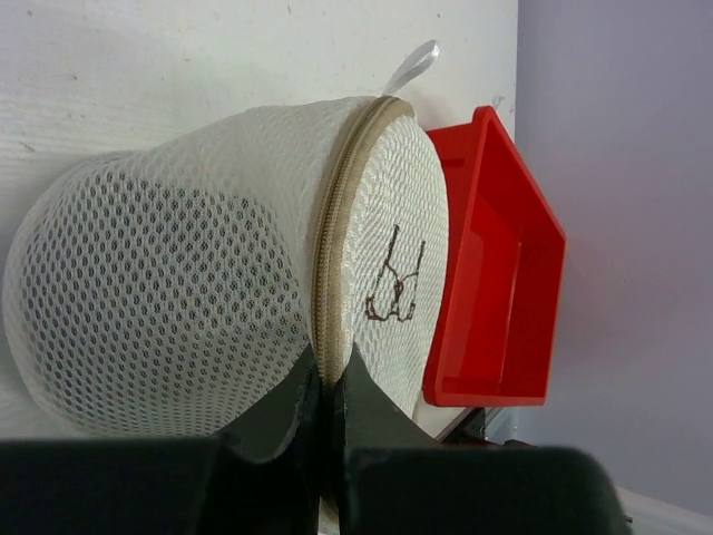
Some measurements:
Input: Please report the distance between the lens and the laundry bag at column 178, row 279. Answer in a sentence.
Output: The camera is separated from the laundry bag at column 178, row 279 by 0.150 m.
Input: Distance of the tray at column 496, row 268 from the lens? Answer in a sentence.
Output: The tray at column 496, row 268 is at a depth of 0.694 m.
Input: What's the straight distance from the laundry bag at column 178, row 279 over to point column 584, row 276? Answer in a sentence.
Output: Measured point to point, the laundry bag at column 178, row 279 and point column 584, row 276 are 0.738 m apart.
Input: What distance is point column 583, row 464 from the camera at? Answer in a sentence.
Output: From the lens, point column 583, row 464 is about 0.032 m away.
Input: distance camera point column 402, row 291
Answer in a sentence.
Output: Along the camera's viewing axis, point column 402, row 291 is 0.167 m out.
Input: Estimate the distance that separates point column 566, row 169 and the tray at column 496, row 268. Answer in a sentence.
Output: distance from point column 566, row 169 to the tray at column 496, row 268 is roughly 0.214 m
